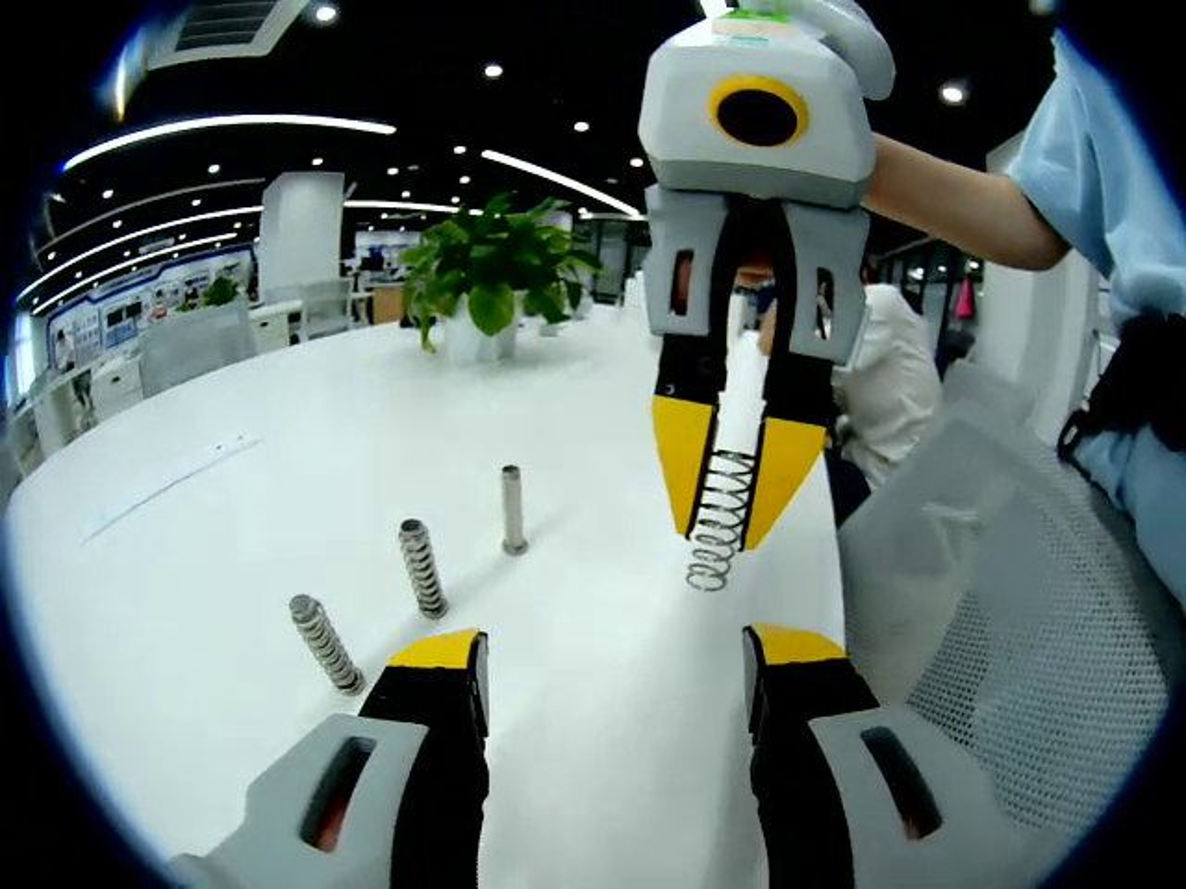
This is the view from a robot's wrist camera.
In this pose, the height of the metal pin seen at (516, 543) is 0.058 m.
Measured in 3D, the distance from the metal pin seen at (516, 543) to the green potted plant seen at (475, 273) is 0.472 m.
